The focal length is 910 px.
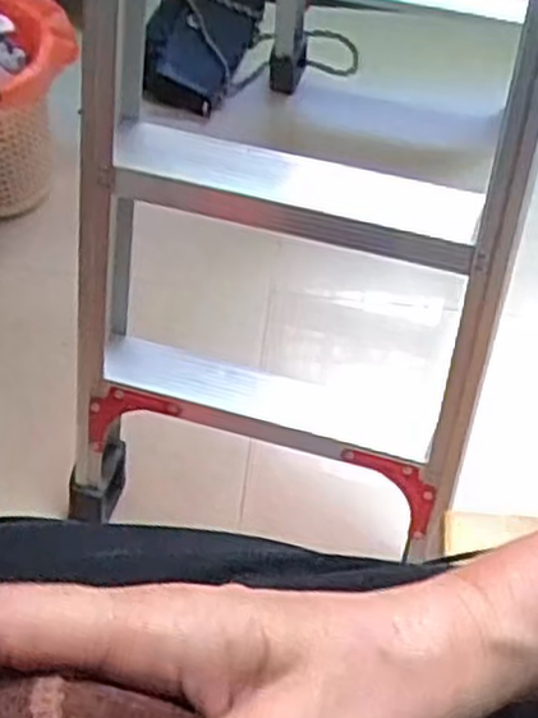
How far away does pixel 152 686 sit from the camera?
211mm

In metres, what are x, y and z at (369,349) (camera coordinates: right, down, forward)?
(0.144, -0.013, 1.303)

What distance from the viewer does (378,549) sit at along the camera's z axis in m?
1.198

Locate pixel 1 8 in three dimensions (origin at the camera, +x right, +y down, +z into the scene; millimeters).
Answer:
(-325, -424, 1126)

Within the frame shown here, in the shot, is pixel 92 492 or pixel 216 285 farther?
pixel 216 285

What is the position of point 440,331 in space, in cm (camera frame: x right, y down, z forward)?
(24.0, -3.8, 128.0)

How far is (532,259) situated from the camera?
1348 millimetres

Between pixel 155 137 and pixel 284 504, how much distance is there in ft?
1.792

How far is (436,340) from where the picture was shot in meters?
1.289

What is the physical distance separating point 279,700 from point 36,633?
0.191 feet

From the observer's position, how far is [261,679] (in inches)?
8.36

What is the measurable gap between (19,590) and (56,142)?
3.356ft

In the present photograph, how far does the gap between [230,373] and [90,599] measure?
699 millimetres

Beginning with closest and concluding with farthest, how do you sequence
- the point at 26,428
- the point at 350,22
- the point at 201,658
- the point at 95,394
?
the point at 201,658, the point at 95,394, the point at 26,428, the point at 350,22

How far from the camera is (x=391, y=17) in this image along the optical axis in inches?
50.98

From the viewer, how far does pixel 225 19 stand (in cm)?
137.5

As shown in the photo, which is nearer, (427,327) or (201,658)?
(201,658)

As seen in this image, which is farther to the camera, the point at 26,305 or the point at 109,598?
the point at 26,305

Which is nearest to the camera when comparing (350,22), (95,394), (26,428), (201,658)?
(201,658)

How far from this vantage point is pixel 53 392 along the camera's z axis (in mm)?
1199

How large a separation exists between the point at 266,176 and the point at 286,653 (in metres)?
0.583

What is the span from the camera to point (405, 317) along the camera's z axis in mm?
1259

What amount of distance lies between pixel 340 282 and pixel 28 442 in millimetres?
458
